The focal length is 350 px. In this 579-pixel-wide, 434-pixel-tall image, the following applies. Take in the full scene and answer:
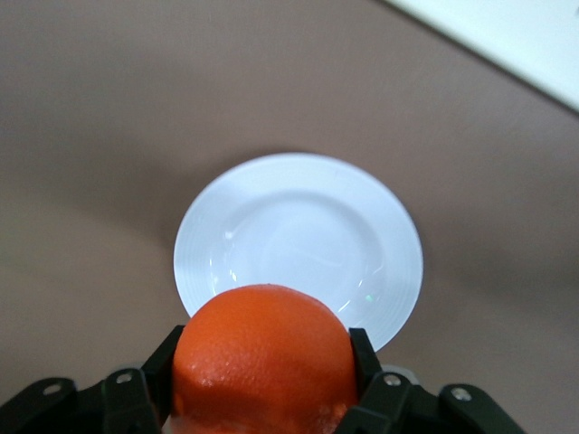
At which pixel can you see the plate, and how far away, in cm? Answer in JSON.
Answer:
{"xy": [298, 249], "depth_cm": 32.8}

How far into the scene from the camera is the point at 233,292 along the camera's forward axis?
0.14m

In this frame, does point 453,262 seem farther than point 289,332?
Yes

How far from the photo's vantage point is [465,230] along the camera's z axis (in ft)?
1.04

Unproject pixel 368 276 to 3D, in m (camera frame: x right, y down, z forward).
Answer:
(0.071, 0.051, 0.326)

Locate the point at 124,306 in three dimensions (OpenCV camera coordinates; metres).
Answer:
(-0.177, 0.091, 0.367)

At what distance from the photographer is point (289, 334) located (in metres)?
0.12

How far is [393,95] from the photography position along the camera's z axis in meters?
0.28

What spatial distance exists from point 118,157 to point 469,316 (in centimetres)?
36.5

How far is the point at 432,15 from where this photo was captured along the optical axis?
0.26 metres

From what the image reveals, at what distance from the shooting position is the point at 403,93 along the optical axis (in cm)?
28.3

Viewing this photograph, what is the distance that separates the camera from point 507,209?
0.31 m

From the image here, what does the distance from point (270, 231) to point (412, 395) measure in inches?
8.89

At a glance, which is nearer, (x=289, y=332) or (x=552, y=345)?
(x=289, y=332)

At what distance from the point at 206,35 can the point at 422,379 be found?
389 mm

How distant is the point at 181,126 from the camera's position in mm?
301

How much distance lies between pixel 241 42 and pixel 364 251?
0.671ft

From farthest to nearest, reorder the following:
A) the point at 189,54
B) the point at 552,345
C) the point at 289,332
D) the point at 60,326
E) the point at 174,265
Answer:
the point at 60,326 > the point at 552,345 > the point at 174,265 > the point at 189,54 > the point at 289,332
